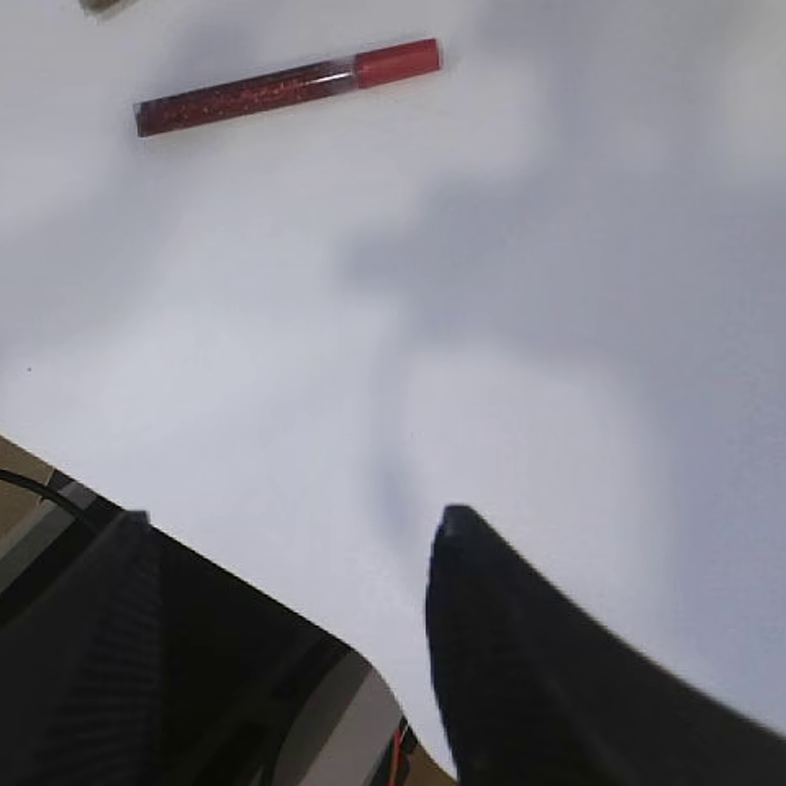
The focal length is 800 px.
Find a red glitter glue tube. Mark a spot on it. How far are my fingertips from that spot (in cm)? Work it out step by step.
Where the fingertips would meet: pixel (288, 531), depth ≈ 12.1 cm
Red glitter glue tube: pixel (367, 69), depth ≈ 32.5 cm
Ahead = object depth − fingertip depth = 32.5 − 12.1 = 20.4 cm
Right of the fingertips ≈ 3.0 cm
Down from the fingertips ≈ -14.4 cm
Total distance = √(ahead² + right² + down²) = √(20.4² + 3.0² + (-14.4)²) = 25.1 cm
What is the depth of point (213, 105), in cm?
34.2
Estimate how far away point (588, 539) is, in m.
0.311
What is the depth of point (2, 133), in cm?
37.7
